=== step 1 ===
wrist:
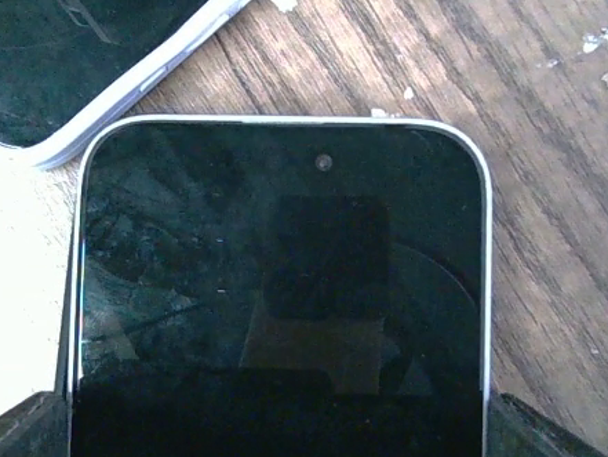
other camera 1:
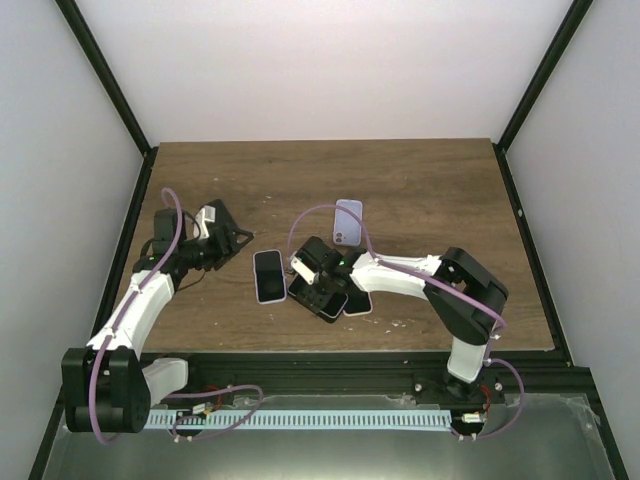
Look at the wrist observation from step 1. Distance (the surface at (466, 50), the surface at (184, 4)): 6 cm
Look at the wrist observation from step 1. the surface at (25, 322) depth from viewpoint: 11 cm
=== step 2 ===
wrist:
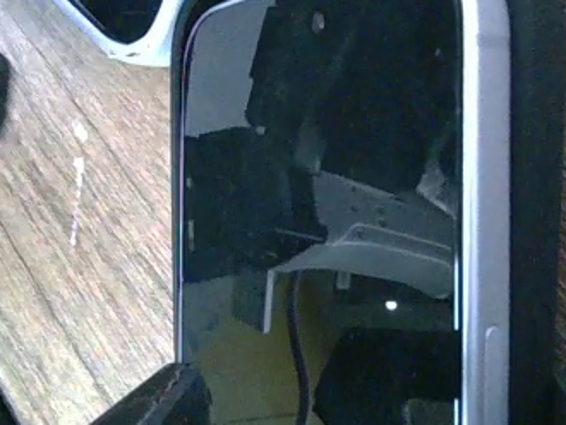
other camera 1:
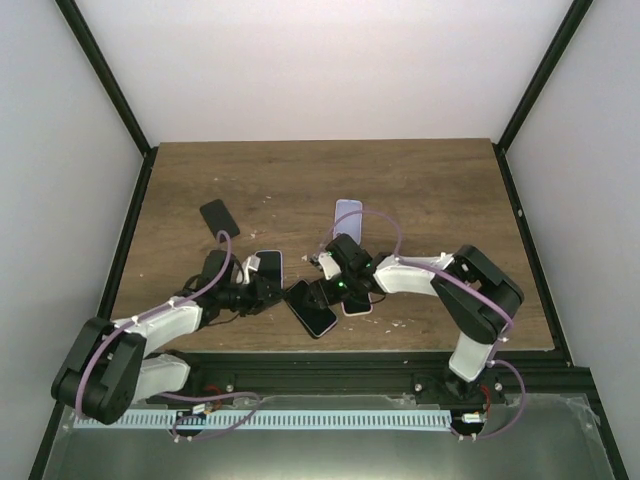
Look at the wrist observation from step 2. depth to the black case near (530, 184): 7 cm
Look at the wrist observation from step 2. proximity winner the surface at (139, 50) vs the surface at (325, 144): the surface at (325, 144)
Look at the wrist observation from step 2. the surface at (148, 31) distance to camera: 13 cm
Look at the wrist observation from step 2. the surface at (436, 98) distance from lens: 8 cm
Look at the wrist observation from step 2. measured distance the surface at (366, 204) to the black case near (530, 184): 2 cm
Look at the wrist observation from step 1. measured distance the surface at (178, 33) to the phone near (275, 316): 6 cm
